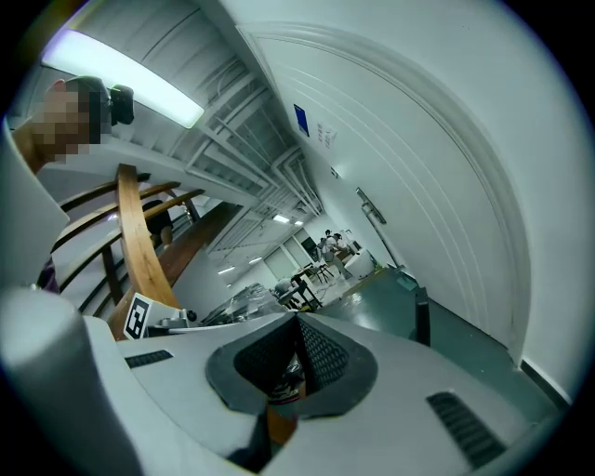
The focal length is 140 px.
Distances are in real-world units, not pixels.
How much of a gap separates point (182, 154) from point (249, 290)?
1627 millimetres

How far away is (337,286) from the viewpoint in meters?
3.615

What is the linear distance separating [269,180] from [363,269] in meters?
2.628

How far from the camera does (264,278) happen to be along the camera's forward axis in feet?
16.080

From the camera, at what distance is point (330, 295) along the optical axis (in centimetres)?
337.5

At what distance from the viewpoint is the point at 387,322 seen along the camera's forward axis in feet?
3.636

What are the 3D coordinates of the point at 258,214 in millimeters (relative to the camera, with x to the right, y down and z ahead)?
(-960, -654, 3377)

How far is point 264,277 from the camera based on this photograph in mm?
4908

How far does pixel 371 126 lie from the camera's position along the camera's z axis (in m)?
0.436

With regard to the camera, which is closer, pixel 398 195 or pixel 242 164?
pixel 398 195

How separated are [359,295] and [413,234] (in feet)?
5.668

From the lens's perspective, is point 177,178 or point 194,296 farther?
point 194,296

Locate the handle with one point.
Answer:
(421, 316)

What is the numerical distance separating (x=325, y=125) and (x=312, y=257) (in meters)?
4.206

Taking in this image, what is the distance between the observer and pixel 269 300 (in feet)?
4.410

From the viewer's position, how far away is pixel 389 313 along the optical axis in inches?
47.23

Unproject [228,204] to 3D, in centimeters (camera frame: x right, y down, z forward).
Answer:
(-109.7, -58.0, 205.4)

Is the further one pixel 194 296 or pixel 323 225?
pixel 323 225
